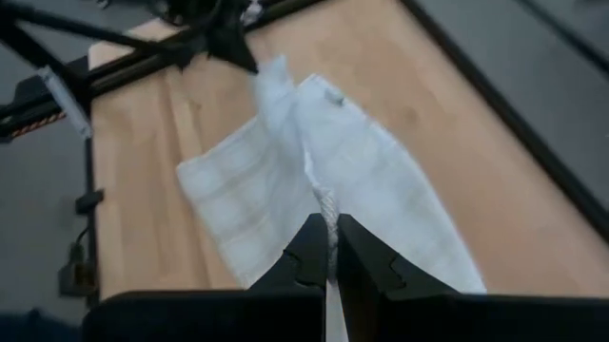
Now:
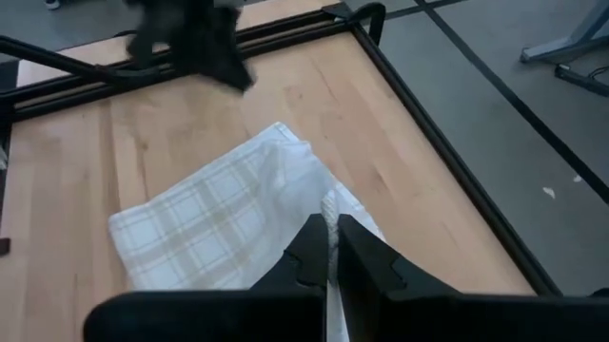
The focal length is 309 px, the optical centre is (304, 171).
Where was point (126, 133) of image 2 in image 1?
[181, 98]
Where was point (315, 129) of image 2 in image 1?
[349, 76]
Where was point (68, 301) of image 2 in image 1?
[153, 234]
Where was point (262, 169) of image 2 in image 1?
[302, 117]
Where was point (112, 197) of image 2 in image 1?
[175, 149]
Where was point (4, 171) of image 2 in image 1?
[90, 140]
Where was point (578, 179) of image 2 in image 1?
out of view
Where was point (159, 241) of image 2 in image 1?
[218, 184]
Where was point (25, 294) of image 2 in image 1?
[121, 230]
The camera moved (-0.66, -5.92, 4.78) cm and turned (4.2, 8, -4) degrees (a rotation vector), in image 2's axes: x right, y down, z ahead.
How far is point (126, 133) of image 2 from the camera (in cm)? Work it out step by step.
Same point in image 1: (181, 98)
Lens distortion: small
Without the rotation = (181, 98) rotated by (-4.2, -8, 4) degrees = (135, 107)
Shift in y = 107 − 133 = -26 px
Pixels from centre = 107 − 171 = -64 px
Depth = (focal length × move down − pixels from centre × move ahead) / shift = (309 × (-5.92) − (-64) × 4.78) / (-26) = (-1829.28 − (-305.92)) / (-26) = -1523.36 / (-26) = 58.6 cm
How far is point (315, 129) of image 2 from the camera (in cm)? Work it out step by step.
Same point in image 1: (349, 76)
Lens distortion: small
Without the rotation = (349, 76) rotated by (-4.2, -8, 4) degrees = (311, 103)
Shift in y = 103 − 129 = -26 px
Pixels from centre = 103 − 171 = -68 px
Depth = (focal length × move down − pixels from centre × move ahead) / shift = (309 × (-5.92) − (-68) × 4.78) / (-26) = (-1829.28 − (-325.04)) / (-26) = -1504.24 / (-26) = 57.9 cm
